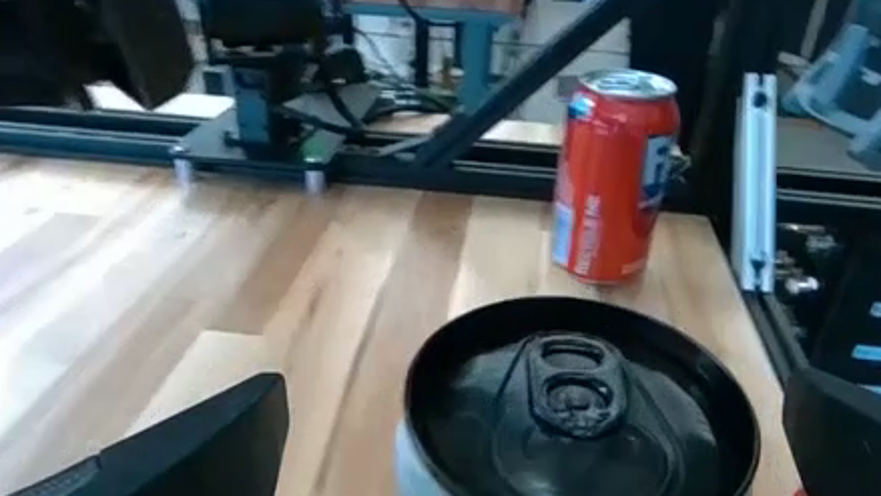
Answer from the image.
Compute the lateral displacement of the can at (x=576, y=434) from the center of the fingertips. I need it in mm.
My estimate is 5 mm right.
